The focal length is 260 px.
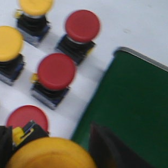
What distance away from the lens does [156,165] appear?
9.64 inches

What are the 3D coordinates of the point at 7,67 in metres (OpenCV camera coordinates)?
(-0.083, -0.018, 0.279)

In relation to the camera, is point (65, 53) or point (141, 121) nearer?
point (141, 121)

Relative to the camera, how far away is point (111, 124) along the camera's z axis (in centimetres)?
24.9

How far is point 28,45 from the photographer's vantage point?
33.7 cm

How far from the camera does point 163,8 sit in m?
0.398

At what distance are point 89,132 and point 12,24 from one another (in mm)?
186

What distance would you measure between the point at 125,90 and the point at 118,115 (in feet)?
0.087

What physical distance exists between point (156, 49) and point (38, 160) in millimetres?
304

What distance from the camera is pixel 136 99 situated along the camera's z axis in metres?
0.263

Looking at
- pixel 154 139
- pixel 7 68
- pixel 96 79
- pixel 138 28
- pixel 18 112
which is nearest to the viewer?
pixel 18 112

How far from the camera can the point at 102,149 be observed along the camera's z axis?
11.1 centimetres

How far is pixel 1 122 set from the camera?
0.299m

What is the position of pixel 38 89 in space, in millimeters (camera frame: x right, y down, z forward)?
(-49, 6, 285)

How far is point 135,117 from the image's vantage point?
0.842 feet

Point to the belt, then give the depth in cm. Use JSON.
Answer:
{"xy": [157, 122], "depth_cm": 25.9}

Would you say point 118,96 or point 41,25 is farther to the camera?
point 41,25

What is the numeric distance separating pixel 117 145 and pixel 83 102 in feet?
0.723
